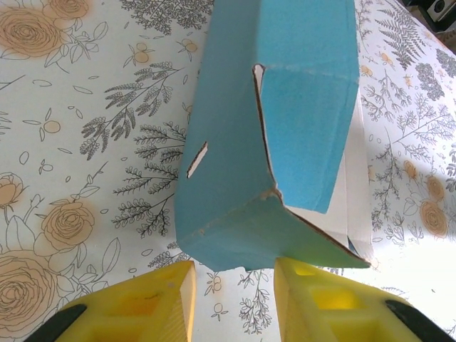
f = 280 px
In the wrist camera image, does the gripper need to move up or down to point straight at the box @ (285,107)? Answer in a sentence.
To face the box @ (285,107) head-on, the arm should shift in its camera frame up.

What direction, left or right, puts the gripper in line with the box @ (285,107)? Answer in a sentence.
In the photo, the box @ (285,107) is found to the right of the gripper.

Should you shift left or right to be lined up with the floral cloth @ (86,142)? Answer in a sentence.
The floral cloth @ (86,142) is positioned to the gripper's left.

I need the approach-axis distance from the fingertips to the floral cloth @ (86,142). Roughly is fine. Answer in a sentence.
Along the gripper's pointing direction, the floral cloth @ (86,142) lies ahead of the fingertips by 4 inches.

